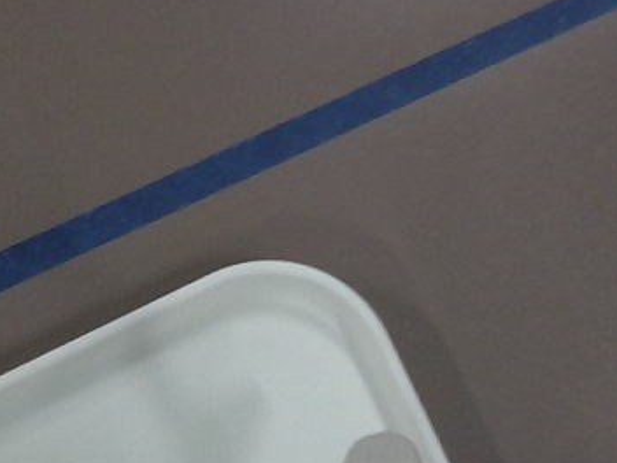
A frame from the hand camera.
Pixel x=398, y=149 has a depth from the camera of 223 millimetres.
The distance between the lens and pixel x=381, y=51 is 228 millimetres.
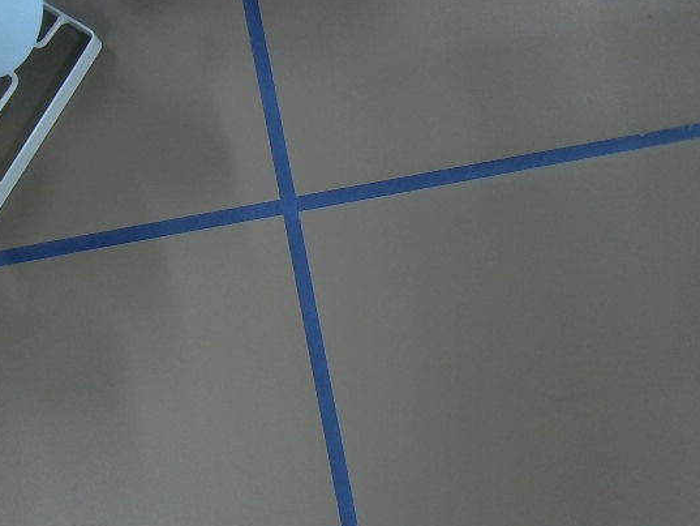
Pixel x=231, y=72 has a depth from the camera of 400 millimetres.
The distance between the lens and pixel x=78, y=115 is 392 millimetres.
